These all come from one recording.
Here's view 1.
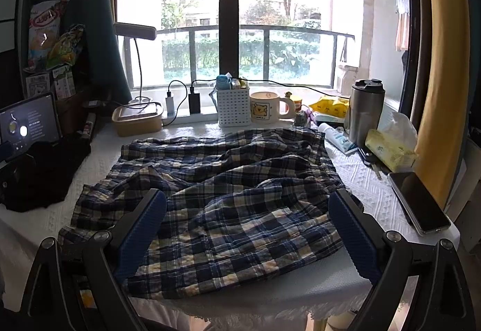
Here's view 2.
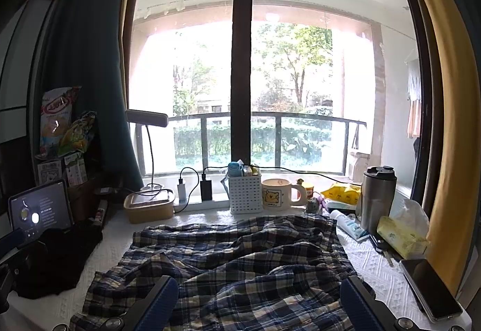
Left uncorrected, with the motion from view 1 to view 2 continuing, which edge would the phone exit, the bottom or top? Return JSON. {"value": "bottom"}
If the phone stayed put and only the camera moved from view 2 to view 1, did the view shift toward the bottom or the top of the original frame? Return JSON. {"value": "the bottom"}
